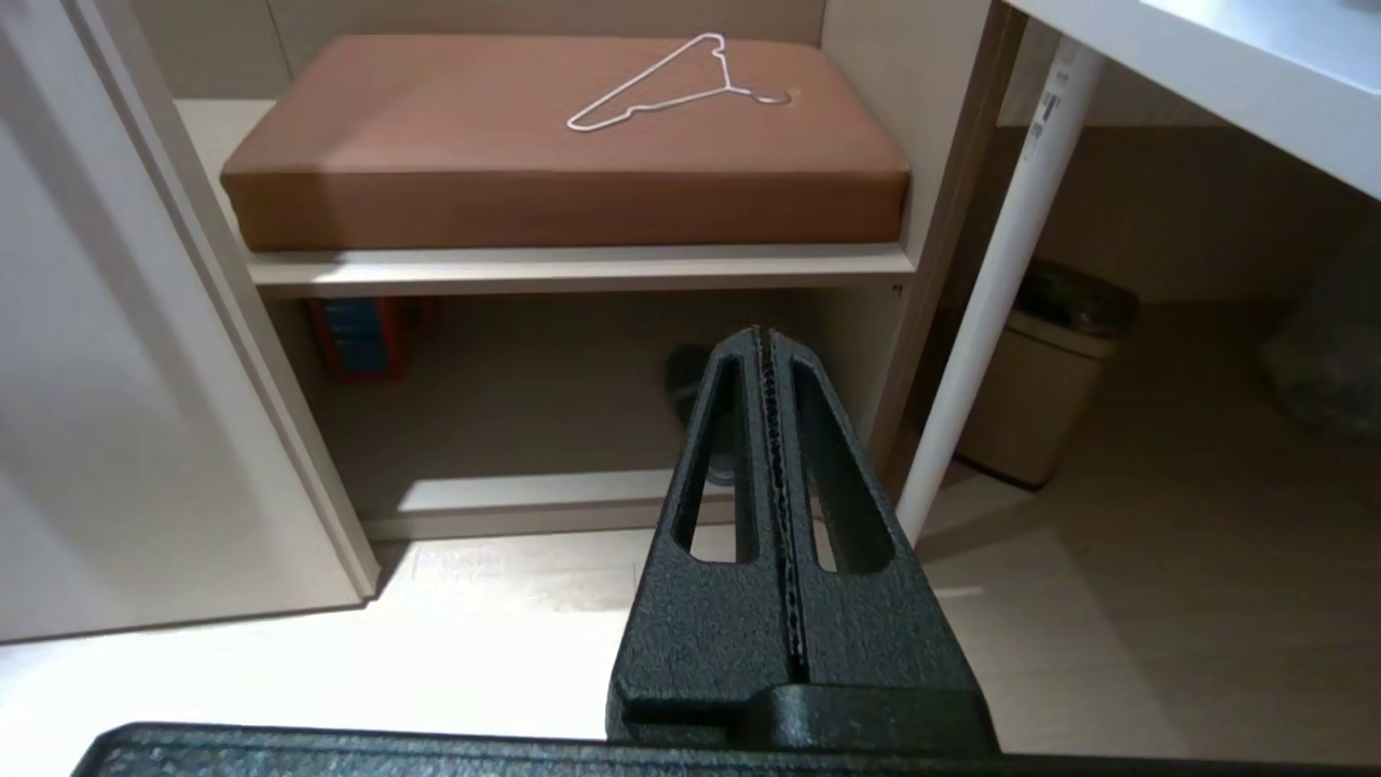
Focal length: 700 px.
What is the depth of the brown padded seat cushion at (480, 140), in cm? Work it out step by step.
Physical span ~ 67.2 cm
Edges: (241, 144), (886, 135)
Apparent span = sqrt((886 - 241)**2 + (144 - 135)**2) = 645 px
Depth = focal length * physical span / apparent span = 700 * 67.2 / 645 = 72.9 cm
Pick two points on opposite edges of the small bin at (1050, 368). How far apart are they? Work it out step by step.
Physical span ~ 32.2 cm
Edges: (1006, 479), (1089, 275)
Apparent span = sqrt((1089 - 1006)**2 + (479 - 275)**2) = 220 px
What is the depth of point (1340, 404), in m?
1.19
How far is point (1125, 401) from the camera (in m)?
1.22
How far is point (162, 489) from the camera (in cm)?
70.2
